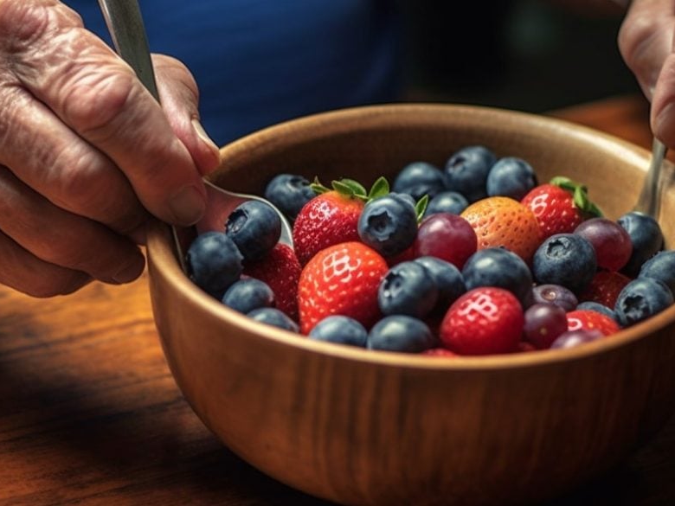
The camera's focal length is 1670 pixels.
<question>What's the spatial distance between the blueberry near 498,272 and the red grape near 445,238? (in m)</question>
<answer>0.025 m</answer>
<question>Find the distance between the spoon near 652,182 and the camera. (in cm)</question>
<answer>52.8 cm</answer>
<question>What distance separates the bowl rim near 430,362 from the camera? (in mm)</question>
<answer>418 mm</answer>
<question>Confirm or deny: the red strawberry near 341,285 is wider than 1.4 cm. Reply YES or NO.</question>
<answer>YES</answer>
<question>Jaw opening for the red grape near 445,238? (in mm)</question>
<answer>18 mm</answer>
